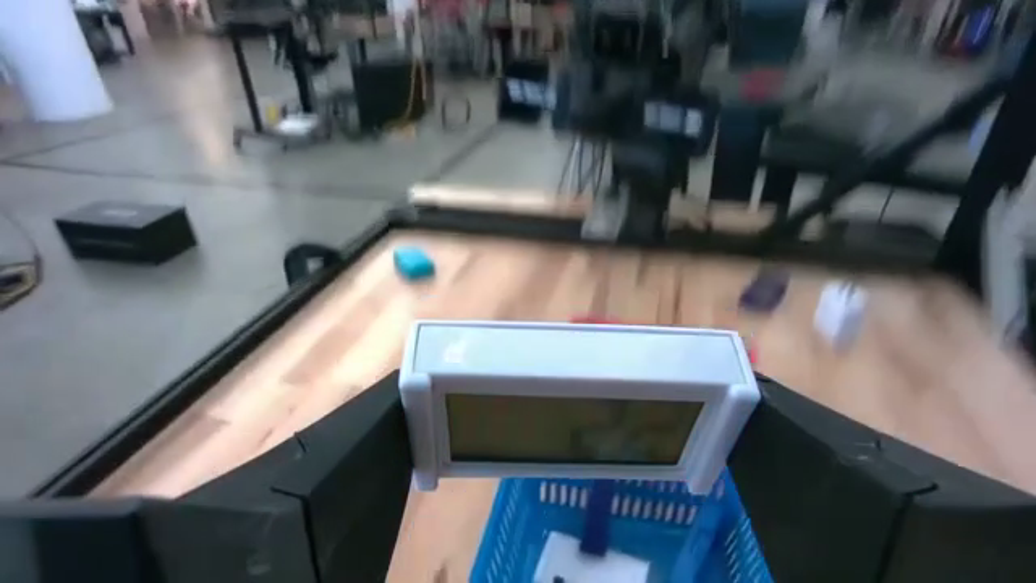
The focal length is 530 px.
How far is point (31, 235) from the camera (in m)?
2.751
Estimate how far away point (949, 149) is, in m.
0.809
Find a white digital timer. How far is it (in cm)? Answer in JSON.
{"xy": [541, 399], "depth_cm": 8.9}
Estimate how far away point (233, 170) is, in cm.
356.5
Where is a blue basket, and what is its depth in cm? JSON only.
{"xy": [714, 559], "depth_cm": 32.3}
